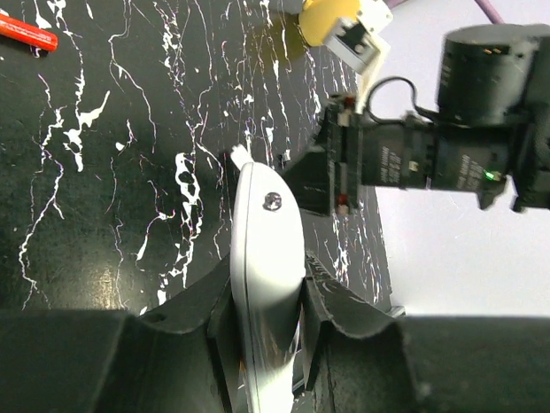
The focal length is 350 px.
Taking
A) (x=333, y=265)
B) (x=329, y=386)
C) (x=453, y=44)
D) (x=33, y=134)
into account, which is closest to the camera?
(x=329, y=386)

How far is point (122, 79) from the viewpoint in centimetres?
25.1

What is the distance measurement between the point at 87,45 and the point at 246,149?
17.5 centimetres

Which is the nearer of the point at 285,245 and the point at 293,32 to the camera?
the point at 285,245

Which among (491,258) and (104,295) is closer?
(104,295)

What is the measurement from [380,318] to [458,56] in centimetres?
21.2

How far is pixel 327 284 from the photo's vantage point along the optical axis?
0.099 m

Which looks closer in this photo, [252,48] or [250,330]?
[250,330]

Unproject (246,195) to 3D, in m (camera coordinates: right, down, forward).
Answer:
(-0.008, -0.003, 0.098)

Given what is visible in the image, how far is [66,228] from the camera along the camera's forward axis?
19.9 centimetres

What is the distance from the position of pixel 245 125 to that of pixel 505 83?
0.240m

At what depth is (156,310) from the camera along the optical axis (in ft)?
0.260

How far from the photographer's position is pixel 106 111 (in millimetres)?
236

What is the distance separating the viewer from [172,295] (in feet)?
0.830

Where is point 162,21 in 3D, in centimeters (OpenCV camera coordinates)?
(-9.7, -15.9, 29.7)

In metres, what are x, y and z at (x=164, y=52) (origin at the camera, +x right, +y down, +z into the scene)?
(-0.094, -0.130, 0.292)

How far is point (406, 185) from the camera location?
0.939ft

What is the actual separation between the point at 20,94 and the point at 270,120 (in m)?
0.274

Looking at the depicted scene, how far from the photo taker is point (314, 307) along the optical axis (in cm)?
8.3

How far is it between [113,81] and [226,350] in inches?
9.26

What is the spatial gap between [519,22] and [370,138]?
0.676 meters

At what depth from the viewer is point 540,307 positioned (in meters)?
0.657

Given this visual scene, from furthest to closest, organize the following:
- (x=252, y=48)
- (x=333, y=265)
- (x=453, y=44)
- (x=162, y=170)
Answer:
(x=333, y=265), (x=252, y=48), (x=162, y=170), (x=453, y=44)
